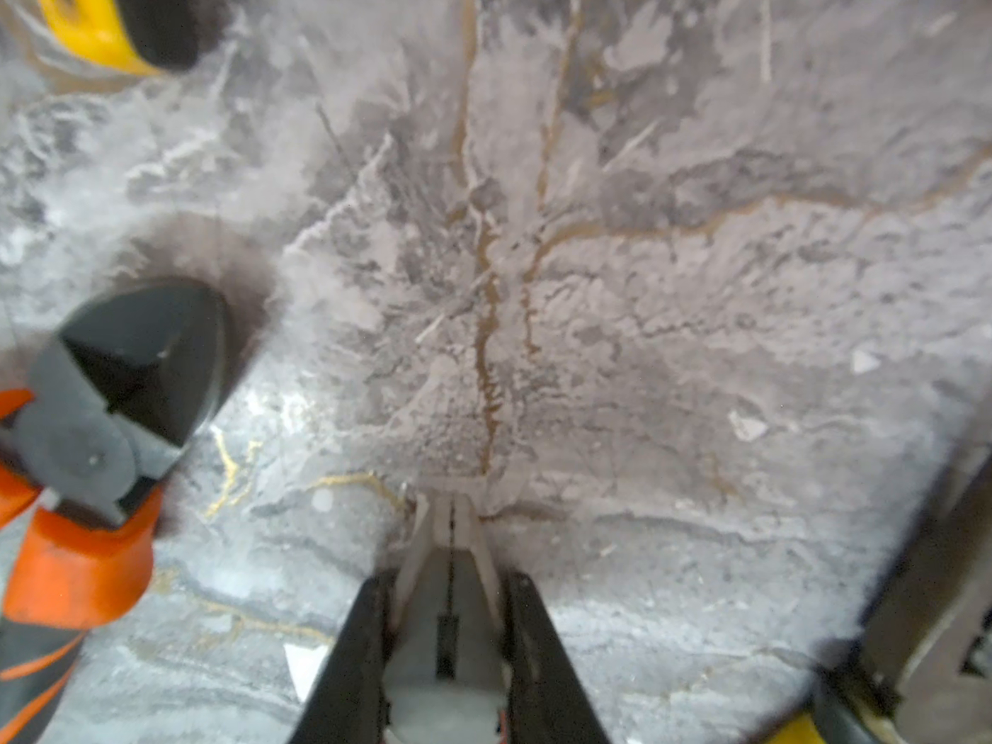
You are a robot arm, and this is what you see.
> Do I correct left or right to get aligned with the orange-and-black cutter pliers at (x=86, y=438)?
Easy: left.
